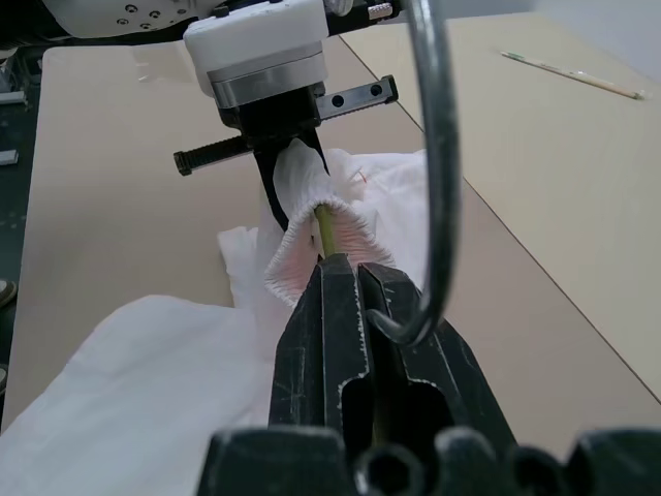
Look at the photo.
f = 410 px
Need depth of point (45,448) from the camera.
~22.3cm
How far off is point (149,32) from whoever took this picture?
~24.1cm
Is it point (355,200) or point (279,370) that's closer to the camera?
point (279,370)
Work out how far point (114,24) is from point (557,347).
~35.8cm
